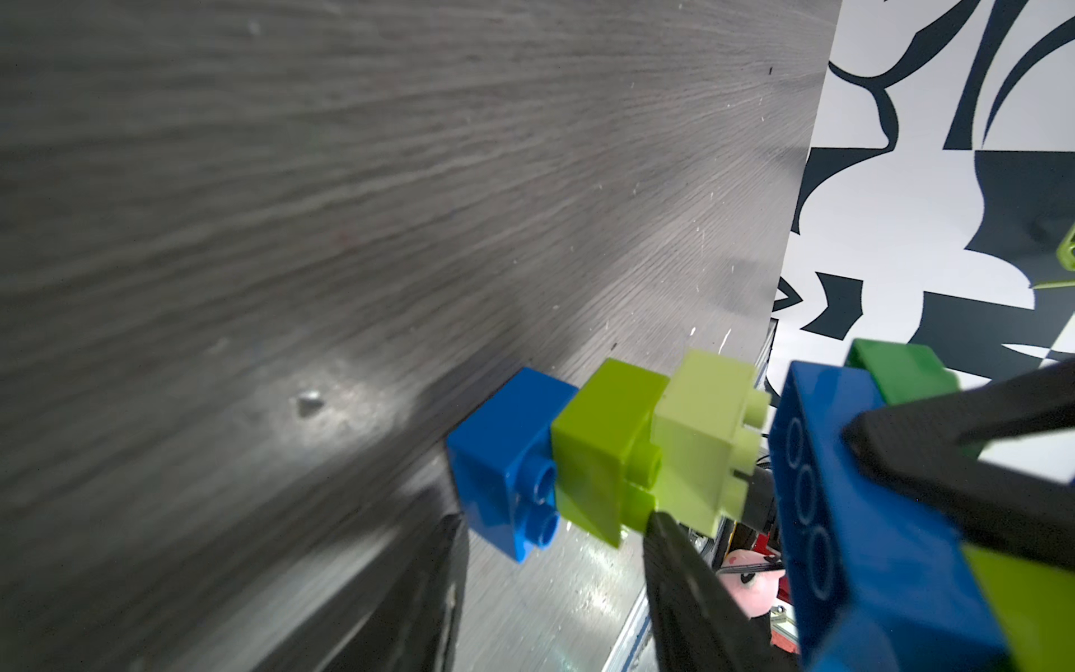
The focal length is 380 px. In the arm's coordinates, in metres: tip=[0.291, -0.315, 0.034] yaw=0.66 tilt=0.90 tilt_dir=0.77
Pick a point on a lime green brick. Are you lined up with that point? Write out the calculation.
Lime green brick: at (598, 442)
Going straight down, the gripper lands at: (490, 498)
Error right in the image ≈ 0.002 m
Error up in the image ≈ 0.032 m
Image right, in the arm's axes = (cos(yaw), sin(yaw)) = (cos(0.66), sin(0.66)) = (0.790, 0.613)
Image up, in the arm's axes = (-sin(yaw), cos(yaw)) = (-0.613, 0.790)
Move = error right * image right + error up * image up = 0.002 * (0.790, 0.613) + 0.032 * (-0.613, 0.790) = (-0.018, 0.027) m
Goal = tip + move = (0.291, -0.315) + (-0.018, 0.027) = (0.273, -0.288) m
Length of the move = sqrt((-0.018)^2 + 0.027^2) = 0.032 m
Lined up (within 0.02 m)? 0.032 >= 0.02, so no
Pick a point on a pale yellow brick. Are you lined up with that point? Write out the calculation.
Pale yellow brick: at (704, 436)
Going straight down, the gripper lands at: (490, 498)
Error right in the image ≈ 0.019 m
Error up in the image ≈ 0.032 m
Image right, in the arm's axes = (cos(yaw), sin(yaw)) = (cos(0.66), sin(0.66)) = (0.790, 0.613)
Image up, in the arm's axes = (-sin(yaw), cos(yaw)) = (-0.613, 0.790)
Move = error right * image right + error up * image up = 0.019 * (0.790, 0.613) + 0.032 * (-0.613, 0.790) = (-0.005, 0.037) m
Goal = tip + move = (0.291, -0.315) + (-0.005, 0.037) = (0.286, -0.278) m
Length of the move = sqrt((-0.005)^2 + 0.037^2) = 0.037 m
Lined up (within 0.02 m)? 0.037 >= 0.02, so no
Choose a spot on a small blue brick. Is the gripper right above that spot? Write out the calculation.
Small blue brick: at (507, 459)
Going straight down, the gripper lands at: (490, 498)
Error right in the image ≈ -0.011 m (measured in the arm's xy plane; from this camera angle, the point appears right of the landing spot)
Error up in the image ≈ 0.031 m
Image right, in the arm's axes = (cos(yaw), sin(yaw)) = (cos(0.66), sin(0.66)) = (0.790, 0.613)
Image up, in the arm's axes = (-sin(yaw), cos(yaw)) = (-0.613, 0.790)
Move = error right * image right + error up * image up = -0.011 * (0.790, 0.613) + 0.031 * (-0.613, 0.790) = (-0.028, 0.018) m
Goal = tip + move = (0.291, -0.315) + (-0.028, 0.018) = (0.263, -0.297) m
Length of the move = sqrt((-0.028)^2 + 0.018^2) = 0.033 m
Lined up (within 0.02 m)? 0.033 >= 0.02, so no
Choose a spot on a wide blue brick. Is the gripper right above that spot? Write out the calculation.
Wide blue brick: at (860, 511)
Going straight down, the gripper lands at: (490, 498)
Error right in the image ≈ 0.021 m
Error up in the image ≈ 0.028 m (measured in the arm's xy plane; from this camera angle, the point appears below the landing spot)
Image right, in the arm's axes = (cos(yaw), sin(yaw)) = (cos(0.66), sin(0.66)) = (0.790, 0.613)
Image up, in the arm's axes = (-sin(yaw), cos(yaw)) = (-0.613, 0.790)
Move = error right * image right + error up * image up = 0.021 * (0.790, 0.613) + 0.028 * (-0.613, 0.790) = (-0.001, 0.035) m
Goal = tip + move = (0.291, -0.315) + (-0.001, 0.035) = (0.290, -0.280) m
Length of the move = sqrt((-0.001)^2 + 0.035^2) = 0.035 m
Lined up (within 0.02 m)? 0.035 >= 0.02, so no
